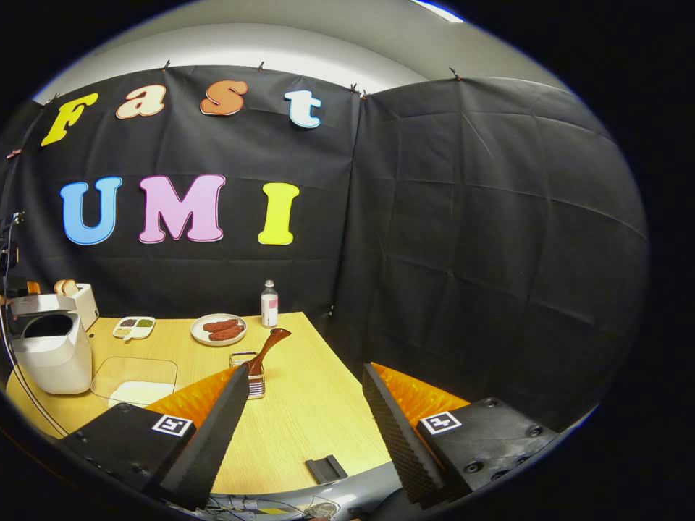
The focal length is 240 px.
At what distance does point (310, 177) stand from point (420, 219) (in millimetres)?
543

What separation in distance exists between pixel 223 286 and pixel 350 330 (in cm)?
68.6

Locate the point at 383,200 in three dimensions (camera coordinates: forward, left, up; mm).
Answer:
(1014, -169, 307)

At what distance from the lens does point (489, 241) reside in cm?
68.9

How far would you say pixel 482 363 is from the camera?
673mm

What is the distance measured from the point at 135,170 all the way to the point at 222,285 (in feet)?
2.277

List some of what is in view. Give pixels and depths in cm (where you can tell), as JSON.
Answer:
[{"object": "small chopstick holder", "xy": [251, 376]}, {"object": "brown wooden spoon", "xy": [269, 344], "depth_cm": 46.1}, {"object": "tabletop", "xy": [312, 404], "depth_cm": 43.1}]

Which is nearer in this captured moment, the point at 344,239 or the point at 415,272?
the point at 415,272

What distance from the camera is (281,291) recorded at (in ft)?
3.498

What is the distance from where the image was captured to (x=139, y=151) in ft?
1.755

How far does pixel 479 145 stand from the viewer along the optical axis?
0.654 m

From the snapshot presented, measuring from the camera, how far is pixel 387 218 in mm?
1006

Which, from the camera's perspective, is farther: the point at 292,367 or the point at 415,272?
the point at 415,272

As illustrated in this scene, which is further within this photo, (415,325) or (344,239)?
(344,239)

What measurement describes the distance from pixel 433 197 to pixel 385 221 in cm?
26.1

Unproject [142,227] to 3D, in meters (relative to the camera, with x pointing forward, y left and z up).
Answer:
(0.633, 0.786, 0.158)

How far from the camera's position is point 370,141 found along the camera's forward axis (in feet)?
3.395

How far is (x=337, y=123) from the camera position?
103.0cm
